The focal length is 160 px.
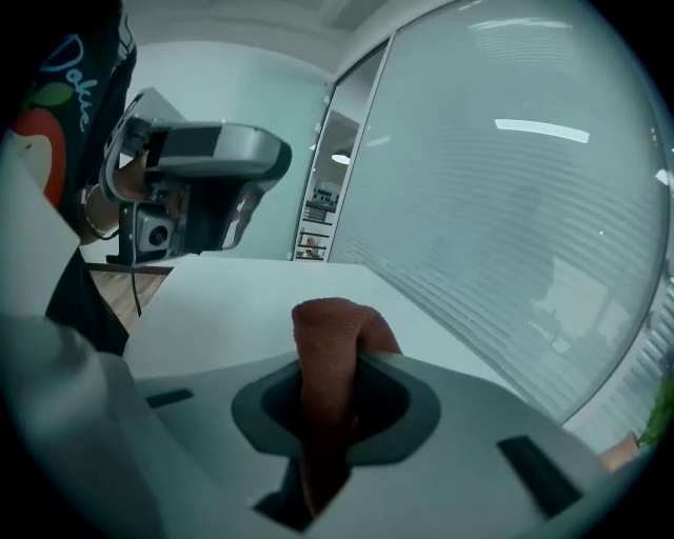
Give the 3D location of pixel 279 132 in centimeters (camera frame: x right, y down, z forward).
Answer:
(-58.9, -132.0, 122.4)

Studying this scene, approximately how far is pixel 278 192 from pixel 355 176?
3.524 feet

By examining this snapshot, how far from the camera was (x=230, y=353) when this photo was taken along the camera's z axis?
17.3 cm

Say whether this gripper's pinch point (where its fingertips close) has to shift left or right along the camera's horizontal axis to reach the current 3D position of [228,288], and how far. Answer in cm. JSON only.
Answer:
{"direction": "left", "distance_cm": 22.5}

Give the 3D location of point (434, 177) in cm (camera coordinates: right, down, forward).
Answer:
(28.9, -27.4, 40.6)

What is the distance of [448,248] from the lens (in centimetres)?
37.9

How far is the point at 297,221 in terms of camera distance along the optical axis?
1.711 metres

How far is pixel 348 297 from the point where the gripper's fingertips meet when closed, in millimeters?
286

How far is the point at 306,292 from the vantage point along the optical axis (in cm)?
36.2

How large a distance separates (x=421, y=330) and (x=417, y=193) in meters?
0.412

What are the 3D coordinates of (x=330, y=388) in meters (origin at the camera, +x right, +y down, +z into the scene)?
(-0.005, 0.060, 0.066)

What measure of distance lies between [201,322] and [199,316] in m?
0.016

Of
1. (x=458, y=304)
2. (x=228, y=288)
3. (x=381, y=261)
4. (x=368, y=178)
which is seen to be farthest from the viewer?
(x=368, y=178)

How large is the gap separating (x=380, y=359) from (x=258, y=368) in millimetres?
62

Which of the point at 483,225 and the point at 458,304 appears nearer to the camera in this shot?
the point at 483,225

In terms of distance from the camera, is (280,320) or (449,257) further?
(449,257)

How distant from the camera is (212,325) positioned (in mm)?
199

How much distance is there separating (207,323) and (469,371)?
476 mm

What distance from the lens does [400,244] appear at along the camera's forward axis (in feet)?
1.698

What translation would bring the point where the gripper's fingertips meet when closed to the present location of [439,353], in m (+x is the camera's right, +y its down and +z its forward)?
(0.209, 0.122, 0.161)

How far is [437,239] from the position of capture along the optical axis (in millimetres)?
405

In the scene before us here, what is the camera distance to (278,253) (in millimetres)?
1771

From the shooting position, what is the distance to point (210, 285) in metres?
0.278

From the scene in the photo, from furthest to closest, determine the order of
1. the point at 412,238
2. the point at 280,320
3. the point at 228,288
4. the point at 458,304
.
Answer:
1. the point at 412,238
2. the point at 458,304
3. the point at 228,288
4. the point at 280,320

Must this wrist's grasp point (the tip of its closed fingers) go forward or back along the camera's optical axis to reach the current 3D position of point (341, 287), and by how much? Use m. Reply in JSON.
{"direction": "forward", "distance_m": 0.319}

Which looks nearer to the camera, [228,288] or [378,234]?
[228,288]

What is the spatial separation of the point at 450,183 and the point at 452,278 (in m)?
0.266
